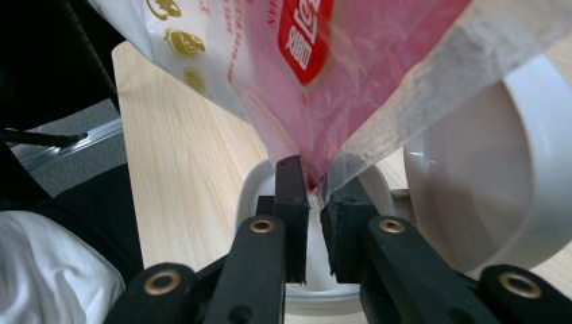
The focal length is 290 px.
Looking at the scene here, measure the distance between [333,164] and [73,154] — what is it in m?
1.526

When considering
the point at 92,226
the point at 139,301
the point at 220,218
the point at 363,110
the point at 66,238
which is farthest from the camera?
the point at 92,226

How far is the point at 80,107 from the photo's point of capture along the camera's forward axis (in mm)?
1275

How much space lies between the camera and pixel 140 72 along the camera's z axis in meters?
0.430

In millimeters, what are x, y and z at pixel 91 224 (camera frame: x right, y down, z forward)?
(-253, 82, 379)

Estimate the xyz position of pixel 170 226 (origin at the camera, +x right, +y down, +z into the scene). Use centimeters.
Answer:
(-10.5, 5.9, 26.8)

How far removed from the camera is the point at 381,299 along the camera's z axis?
0.233 feet

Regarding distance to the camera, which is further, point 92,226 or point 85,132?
point 85,132

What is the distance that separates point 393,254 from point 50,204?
1.561 feet

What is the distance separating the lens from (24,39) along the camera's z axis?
0.968m

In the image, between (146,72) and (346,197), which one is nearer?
(346,197)

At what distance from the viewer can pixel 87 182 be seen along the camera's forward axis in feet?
1.477

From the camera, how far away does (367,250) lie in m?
0.072

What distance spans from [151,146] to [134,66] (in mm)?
183

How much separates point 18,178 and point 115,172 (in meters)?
0.144

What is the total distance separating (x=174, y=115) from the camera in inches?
14.12

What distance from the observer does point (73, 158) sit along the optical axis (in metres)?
1.268
